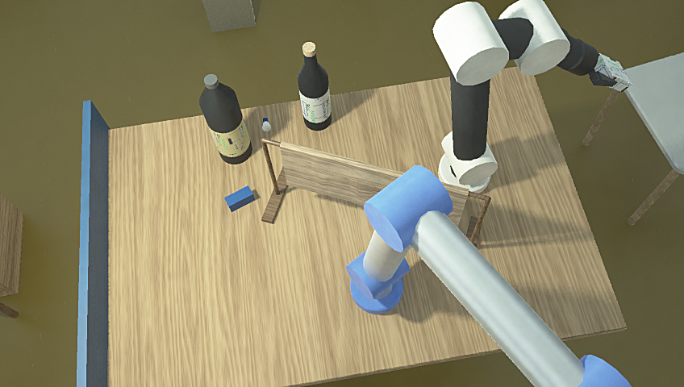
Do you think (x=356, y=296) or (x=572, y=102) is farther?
(x=572, y=102)

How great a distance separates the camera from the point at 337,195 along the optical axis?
59.12 inches

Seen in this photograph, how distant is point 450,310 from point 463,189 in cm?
33.1

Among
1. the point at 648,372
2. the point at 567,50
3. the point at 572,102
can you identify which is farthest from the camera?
the point at 572,102

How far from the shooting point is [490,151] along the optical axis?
153.2 cm

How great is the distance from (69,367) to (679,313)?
2.236 metres

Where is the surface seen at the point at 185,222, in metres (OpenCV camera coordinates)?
(-0.394, 0.074, 1.619)

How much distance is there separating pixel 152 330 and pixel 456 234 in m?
0.856

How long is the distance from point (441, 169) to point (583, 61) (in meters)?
0.447

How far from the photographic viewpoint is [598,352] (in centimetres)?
229.5

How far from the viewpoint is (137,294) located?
1538 millimetres

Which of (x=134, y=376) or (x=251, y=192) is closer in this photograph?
(x=134, y=376)

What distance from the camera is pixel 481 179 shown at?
1578 mm

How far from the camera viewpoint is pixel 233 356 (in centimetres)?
146.4

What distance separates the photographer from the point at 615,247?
2470 mm

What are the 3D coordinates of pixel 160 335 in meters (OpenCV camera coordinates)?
(-0.421, 0.331, 1.491)

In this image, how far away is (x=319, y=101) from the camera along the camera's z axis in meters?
1.606
